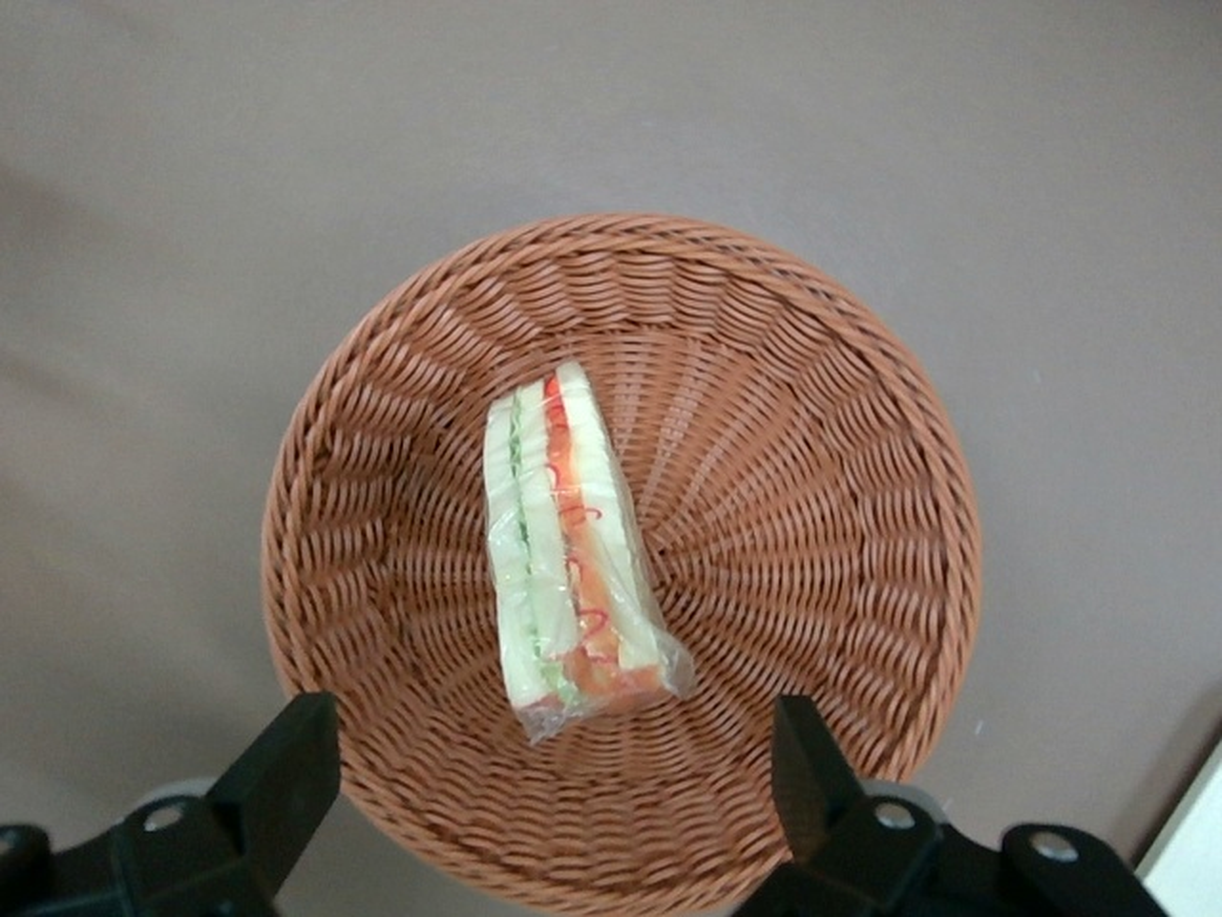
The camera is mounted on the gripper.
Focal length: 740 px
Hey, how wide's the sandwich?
Approximately 5.3 cm
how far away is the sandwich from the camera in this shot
Approximately 24.5 cm
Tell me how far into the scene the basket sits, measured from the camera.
Approximately 33.6 cm
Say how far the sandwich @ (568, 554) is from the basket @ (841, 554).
Approximately 14.9 cm
